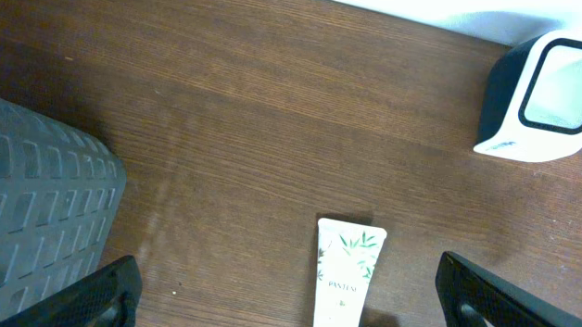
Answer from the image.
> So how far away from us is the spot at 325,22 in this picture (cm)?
I'd estimate 37.3 centimetres.
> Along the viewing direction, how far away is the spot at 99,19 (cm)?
I'd say 36.7 centimetres.
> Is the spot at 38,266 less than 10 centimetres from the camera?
no
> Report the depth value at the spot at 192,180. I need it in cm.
Maybe 35.8 centimetres.
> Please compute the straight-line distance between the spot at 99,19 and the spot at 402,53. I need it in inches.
About 14.8 inches.
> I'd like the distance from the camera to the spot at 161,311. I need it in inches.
It's roughly 13.7 inches from the lens.
